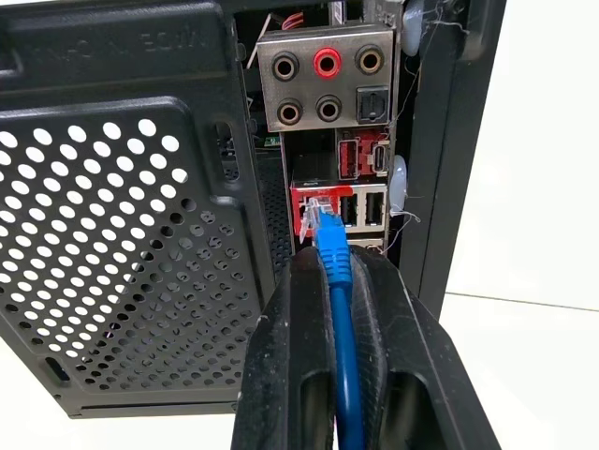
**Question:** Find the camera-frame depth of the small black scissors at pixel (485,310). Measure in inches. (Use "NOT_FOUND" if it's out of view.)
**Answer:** NOT_FOUND

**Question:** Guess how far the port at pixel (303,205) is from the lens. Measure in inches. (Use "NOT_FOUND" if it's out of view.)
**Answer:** 4.9 inches.

